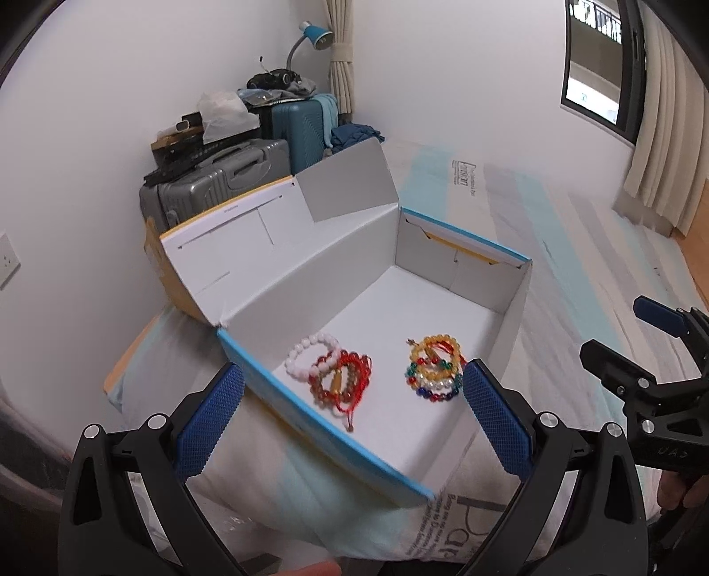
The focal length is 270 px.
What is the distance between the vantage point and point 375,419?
28.4 centimetres

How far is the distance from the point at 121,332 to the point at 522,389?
0.987 m

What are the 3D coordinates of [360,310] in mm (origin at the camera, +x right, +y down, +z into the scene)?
(12, 30, 411)

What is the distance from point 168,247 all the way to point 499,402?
1.540 ft

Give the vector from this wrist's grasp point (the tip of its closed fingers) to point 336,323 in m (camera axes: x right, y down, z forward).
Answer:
(-0.024, 0.012, 0.261)

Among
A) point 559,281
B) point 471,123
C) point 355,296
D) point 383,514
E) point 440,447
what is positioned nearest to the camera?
point 383,514

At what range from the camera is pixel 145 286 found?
2.186 ft

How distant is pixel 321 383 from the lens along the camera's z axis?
0.308 m

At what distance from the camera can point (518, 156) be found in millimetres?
962

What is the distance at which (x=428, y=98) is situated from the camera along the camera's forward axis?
3.077 ft

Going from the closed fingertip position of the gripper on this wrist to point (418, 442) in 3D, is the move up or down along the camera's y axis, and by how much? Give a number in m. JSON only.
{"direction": "down", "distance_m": 0.133}

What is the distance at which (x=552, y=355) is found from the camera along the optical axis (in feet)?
1.131

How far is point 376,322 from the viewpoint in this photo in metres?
0.394

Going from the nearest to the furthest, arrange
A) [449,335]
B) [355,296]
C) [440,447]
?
[440,447], [449,335], [355,296]

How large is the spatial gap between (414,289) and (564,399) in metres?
0.310

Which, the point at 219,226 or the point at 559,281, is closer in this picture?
the point at 219,226

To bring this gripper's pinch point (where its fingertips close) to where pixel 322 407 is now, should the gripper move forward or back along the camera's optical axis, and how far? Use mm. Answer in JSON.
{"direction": "forward", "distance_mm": 163}

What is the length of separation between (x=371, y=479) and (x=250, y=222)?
1.502 feet

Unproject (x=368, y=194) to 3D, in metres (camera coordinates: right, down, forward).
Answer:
(0.028, -0.168, 0.453)

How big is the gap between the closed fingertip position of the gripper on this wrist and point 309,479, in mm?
196

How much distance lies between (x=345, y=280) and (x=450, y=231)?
0.576 ft

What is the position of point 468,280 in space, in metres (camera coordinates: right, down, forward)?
(0.187, -0.017, 0.416)

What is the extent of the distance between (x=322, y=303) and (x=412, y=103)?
1.086m

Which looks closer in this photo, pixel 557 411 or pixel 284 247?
pixel 557 411

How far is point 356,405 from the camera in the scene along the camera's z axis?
0.906 feet

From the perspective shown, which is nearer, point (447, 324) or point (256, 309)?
point (256, 309)

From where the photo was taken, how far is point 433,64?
0.824 m
